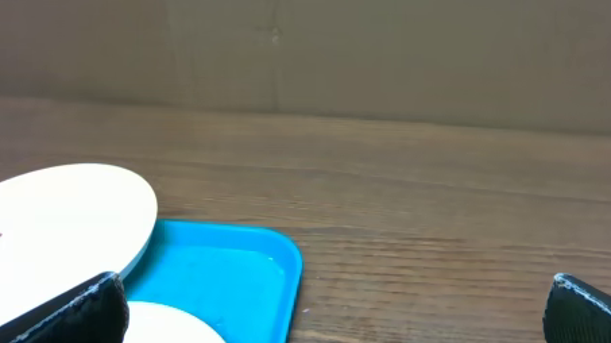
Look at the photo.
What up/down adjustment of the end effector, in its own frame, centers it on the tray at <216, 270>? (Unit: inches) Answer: 6.8 in down
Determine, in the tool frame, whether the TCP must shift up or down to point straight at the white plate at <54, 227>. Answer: down
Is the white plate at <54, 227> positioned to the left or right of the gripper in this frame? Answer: left
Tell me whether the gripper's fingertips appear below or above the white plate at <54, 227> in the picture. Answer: below
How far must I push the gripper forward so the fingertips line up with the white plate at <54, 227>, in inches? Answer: about 9.4 in
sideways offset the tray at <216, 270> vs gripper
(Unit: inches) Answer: 3.7 in to the left
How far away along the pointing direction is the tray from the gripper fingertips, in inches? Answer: about 8.0 in
